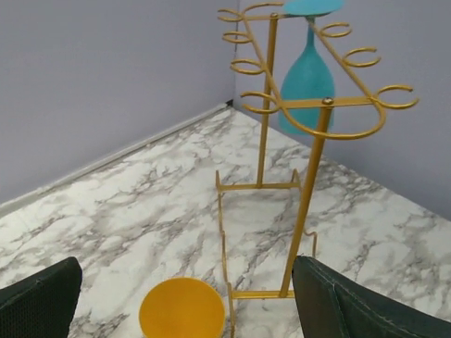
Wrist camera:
The curled hook located at [356, 66] lies ahead of the gripper tips, along the gripper axis, by 10.0in.
With respect to the fingers, the curled hook located at [356, 66] is located on the right.
